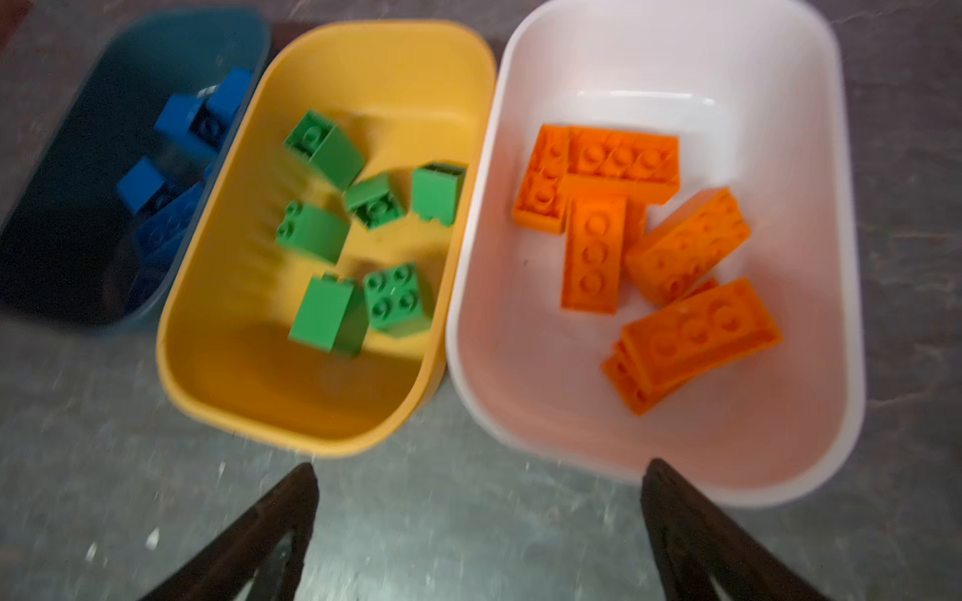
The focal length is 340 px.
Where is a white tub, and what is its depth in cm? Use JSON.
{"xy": [723, 73], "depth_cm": 21.3}
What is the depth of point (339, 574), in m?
0.200
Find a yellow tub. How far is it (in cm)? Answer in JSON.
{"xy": [399, 80], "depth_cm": 25.4}
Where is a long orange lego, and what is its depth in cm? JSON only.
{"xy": [699, 234], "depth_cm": 18.8}
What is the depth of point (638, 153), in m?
0.196
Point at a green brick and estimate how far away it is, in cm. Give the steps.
Position in the image: (318, 140)
Edge pixels: (313, 168), (342, 130)
Span in pixels = sqrt((342 - 313)^2 + (168 - 130)^2) = 48 px
Real span ≈ 3.3 cm
Depth = focal length * real span / span in pixels = 340 * 3.3 / 48 = 23.4 cm
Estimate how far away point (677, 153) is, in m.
0.191
